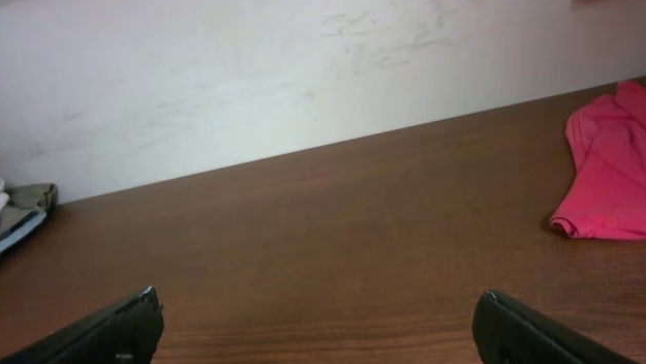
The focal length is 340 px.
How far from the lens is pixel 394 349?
25.7 centimetres

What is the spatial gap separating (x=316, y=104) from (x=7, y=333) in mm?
535

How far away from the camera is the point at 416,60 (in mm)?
564

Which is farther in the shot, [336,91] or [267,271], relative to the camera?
[336,91]

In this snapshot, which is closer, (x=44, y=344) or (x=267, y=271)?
(x=44, y=344)

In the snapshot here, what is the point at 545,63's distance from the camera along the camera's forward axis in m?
0.56

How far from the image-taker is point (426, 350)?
0.25 meters

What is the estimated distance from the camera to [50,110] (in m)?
0.63

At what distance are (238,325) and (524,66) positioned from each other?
584mm

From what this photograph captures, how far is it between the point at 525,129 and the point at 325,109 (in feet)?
1.06

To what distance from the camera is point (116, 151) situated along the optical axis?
2.206 feet

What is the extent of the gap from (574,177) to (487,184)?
89 mm

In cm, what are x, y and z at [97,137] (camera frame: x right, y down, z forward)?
(-45.1, -9.0, 65.8)

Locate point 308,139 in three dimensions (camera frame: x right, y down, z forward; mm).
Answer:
(-28, -82, 643)

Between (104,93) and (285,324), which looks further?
(104,93)

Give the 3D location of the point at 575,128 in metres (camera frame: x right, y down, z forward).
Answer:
(0.342, -0.072, 0.457)

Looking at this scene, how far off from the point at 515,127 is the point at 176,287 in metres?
0.52

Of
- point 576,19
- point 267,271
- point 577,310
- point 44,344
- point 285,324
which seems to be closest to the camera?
point 44,344

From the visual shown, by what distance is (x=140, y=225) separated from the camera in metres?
0.55

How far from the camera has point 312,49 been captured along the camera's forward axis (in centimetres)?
56.2

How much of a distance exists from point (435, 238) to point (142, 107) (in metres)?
0.57

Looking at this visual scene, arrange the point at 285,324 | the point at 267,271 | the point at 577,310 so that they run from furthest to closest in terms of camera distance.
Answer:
the point at 267,271 > the point at 285,324 > the point at 577,310

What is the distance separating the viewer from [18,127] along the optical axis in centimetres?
65.4
